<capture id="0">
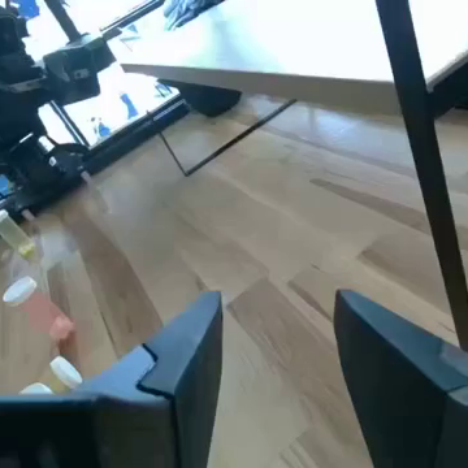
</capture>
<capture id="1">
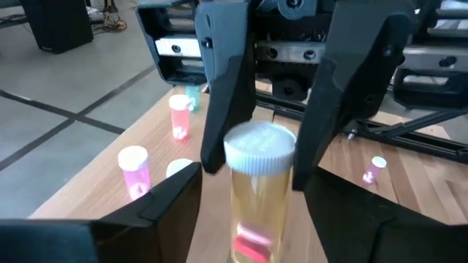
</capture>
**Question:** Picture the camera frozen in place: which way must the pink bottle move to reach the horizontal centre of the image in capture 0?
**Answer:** right

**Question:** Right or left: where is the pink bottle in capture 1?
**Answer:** left

